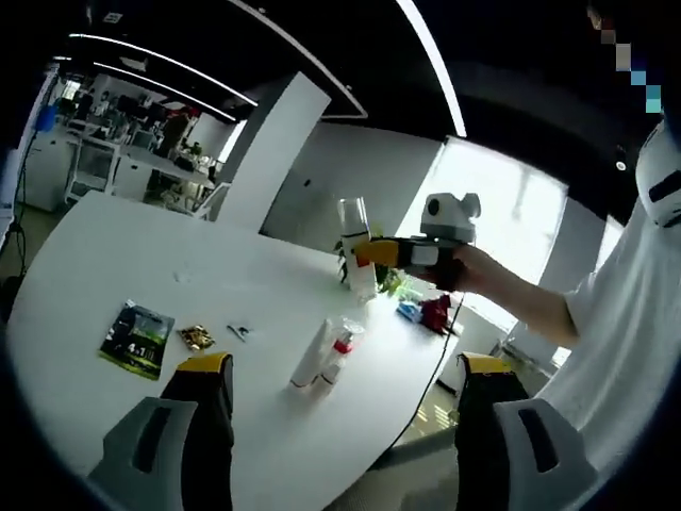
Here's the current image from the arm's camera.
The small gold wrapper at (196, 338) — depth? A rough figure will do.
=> around 1ft
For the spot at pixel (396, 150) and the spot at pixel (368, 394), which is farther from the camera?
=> the spot at pixel (396, 150)
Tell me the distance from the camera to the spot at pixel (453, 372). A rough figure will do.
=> around 7ft
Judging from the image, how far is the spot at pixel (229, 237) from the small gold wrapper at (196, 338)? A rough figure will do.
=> around 2ft
